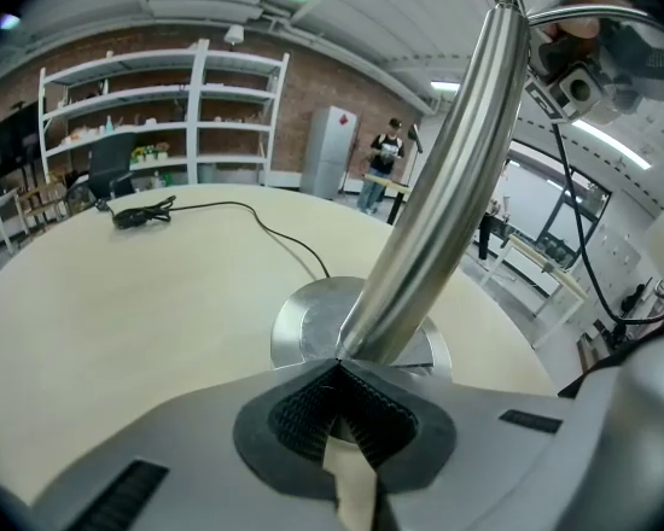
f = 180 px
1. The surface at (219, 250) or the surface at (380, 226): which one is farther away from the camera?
My answer is the surface at (380, 226).
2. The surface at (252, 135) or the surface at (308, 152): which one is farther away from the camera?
My answer is the surface at (308, 152).
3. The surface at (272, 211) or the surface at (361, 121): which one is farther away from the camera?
My answer is the surface at (361, 121).
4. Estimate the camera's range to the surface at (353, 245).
Estimated at 0.308 metres.
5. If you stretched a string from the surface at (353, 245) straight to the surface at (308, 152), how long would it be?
The distance is about 3.191 metres.
